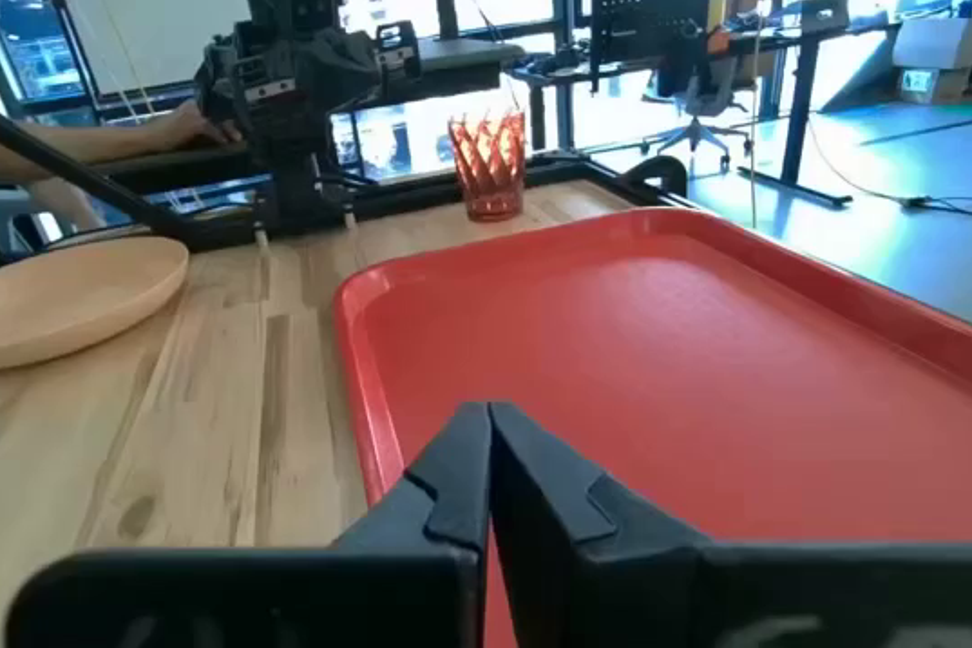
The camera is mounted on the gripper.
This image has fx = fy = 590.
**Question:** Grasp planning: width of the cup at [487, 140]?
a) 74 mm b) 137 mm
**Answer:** a

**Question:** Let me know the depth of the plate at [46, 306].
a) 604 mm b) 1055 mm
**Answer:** a

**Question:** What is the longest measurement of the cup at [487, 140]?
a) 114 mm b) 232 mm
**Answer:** a

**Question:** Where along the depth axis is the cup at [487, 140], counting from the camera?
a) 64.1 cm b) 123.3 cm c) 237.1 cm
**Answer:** a

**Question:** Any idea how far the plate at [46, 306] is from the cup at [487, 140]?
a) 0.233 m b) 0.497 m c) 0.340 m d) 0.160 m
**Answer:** b

